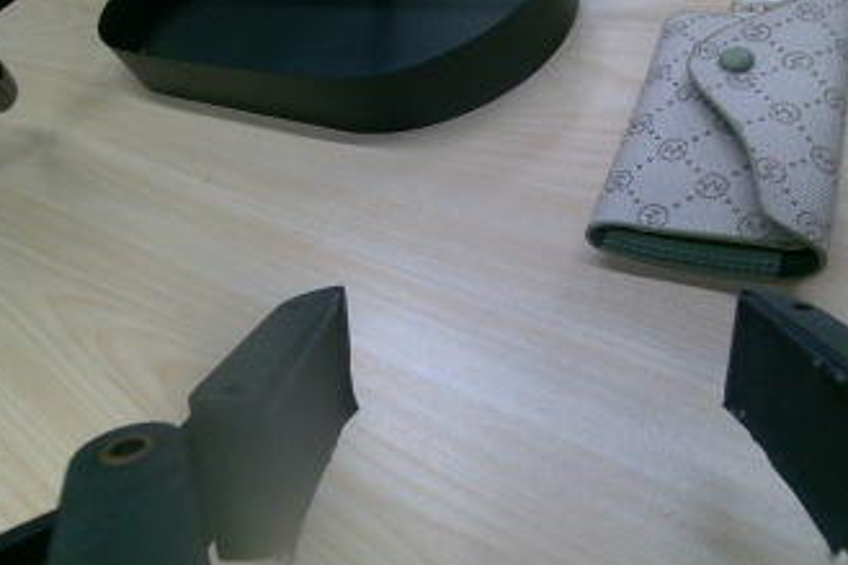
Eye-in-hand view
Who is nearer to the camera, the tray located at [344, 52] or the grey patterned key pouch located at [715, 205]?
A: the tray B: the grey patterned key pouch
B
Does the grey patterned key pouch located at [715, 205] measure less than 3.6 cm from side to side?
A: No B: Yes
A
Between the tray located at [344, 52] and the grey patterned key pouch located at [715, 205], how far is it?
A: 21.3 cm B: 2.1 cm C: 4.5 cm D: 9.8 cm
A
